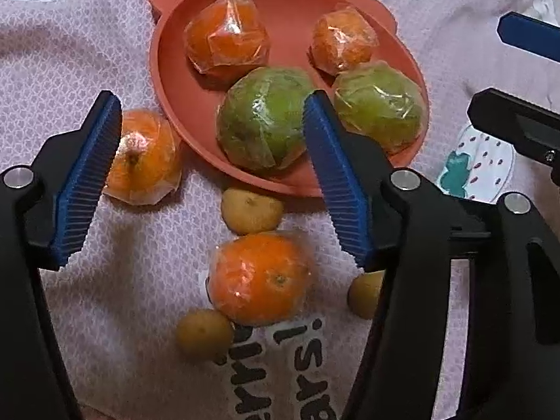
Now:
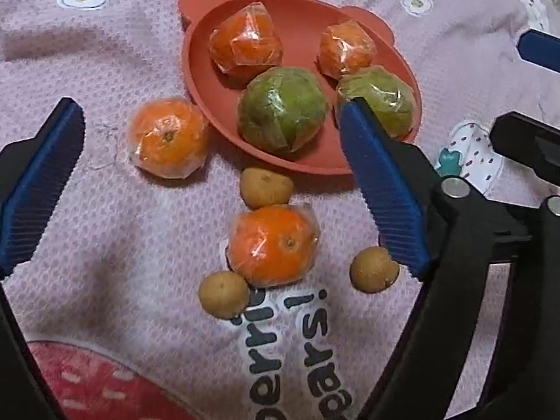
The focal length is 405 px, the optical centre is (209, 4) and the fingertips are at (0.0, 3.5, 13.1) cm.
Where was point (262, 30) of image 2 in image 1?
[245, 22]
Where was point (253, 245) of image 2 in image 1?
[237, 284]
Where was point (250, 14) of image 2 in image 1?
[231, 3]
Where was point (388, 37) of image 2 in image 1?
[390, 24]
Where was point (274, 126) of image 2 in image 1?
[260, 143]
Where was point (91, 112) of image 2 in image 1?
[47, 124]
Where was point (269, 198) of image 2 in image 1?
[255, 224]
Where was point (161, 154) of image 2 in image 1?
[125, 180]
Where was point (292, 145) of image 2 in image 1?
[281, 163]
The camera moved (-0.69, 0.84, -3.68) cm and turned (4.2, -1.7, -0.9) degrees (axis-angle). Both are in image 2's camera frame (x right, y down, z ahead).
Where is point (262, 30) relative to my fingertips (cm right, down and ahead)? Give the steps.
Match in image 1: (245, 22)
Lens distortion: small
Without the rotation = (245, 22) rotated by (-4.2, 1.7, 0.9) degrees = (257, 53)
Shift in y = 53 − 30 = 23 px
Pixels from centre = 53 − 4 = 49 px
Depth = (focal length × move down − pixels from centre × move ahead) / shift = (405 × 0.84 − 49 × (-3.68)) / 23 = (340.2 − (-180.32)) / 23 = 520.52 / 23 = 22.6 cm
Right of the camera = (x − centre x) × depth / focal length = (262 − 209) × 22.6 / 405 = 3.0 cm
Down from the camera = (y − centre y) × depth / focal length = (30 − 4) × 22.6 / 405 = 1.5 cm
Offset = (right, down, depth) − fingertips = (3.0, 1.5, 22.6) − (0.0, 3.5, 13.1) = (3.0, -2.0, 9.5) cm
Would the fingertips close on that exact spot? no
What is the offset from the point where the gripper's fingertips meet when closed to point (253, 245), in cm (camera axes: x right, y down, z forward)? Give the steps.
Match in image 1: (237, 284)
Lens distortion: too large to triangulate
Depth ≈ 15.4 cm
Right of the camera ≈ 1.9 cm
Down from the camera ≈ 10.6 cm
Offset = (right, down, depth) − fingertips = (1.9, 10.6, 15.4) − (0.0, 3.5, 13.1) = (1.9, 7.1, 2.3) cm
Would the fingertips close on that exact spot? no
